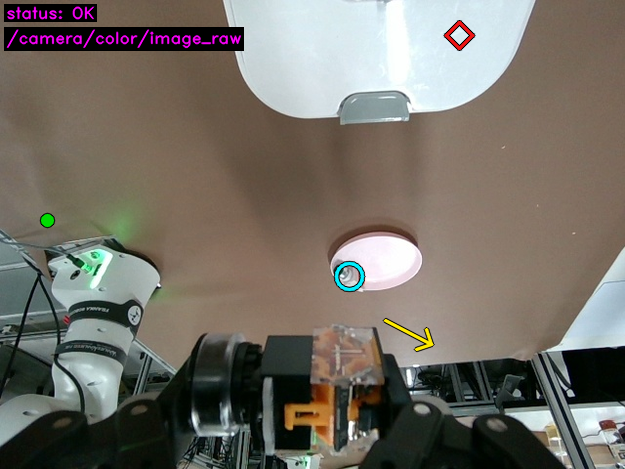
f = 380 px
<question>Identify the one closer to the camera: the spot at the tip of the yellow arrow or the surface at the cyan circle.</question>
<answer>The surface at the cyan circle</answer>
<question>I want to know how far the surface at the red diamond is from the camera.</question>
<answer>11.8in</answer>
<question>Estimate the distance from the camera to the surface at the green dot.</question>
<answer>27.1in</answer>
